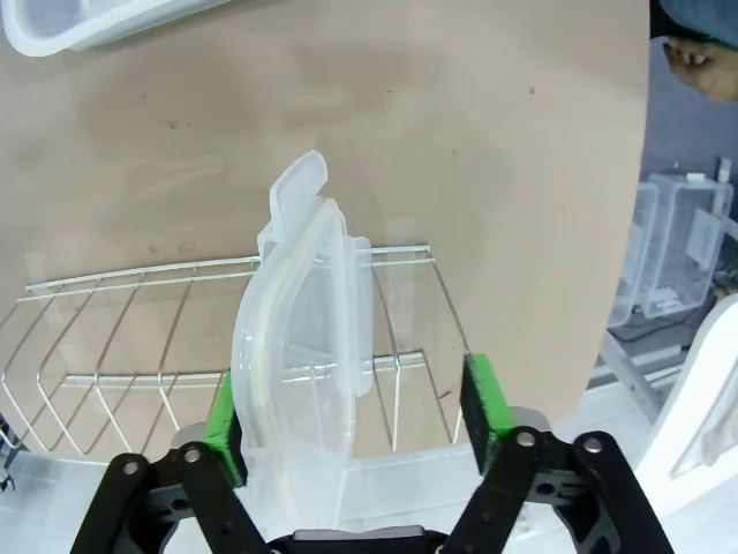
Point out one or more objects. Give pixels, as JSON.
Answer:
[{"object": "clear plastic clip lid", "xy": [306, 369]}]

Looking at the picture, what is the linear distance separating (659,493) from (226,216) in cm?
80.8

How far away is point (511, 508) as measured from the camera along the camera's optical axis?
0.074m

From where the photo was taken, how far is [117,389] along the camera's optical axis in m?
0.291

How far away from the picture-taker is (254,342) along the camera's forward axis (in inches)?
4.36

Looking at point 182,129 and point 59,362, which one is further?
point 59,362

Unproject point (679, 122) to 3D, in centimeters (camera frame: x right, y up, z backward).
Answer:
(106.7, 56.4, -110.6)

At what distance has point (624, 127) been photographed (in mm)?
231

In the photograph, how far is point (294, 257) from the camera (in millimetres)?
132

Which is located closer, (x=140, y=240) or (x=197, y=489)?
(x=197, y=489)

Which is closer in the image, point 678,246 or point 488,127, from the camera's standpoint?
point 488,127

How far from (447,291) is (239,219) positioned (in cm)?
14.1

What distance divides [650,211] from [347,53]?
133.0 cm

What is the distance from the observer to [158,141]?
0.213 metres

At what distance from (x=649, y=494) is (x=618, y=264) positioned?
0.569 meters

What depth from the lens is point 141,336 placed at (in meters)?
0.270

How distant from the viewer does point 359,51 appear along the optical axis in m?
0.204

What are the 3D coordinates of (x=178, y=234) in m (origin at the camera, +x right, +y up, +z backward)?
(-0.122, 0.031, -0.241)
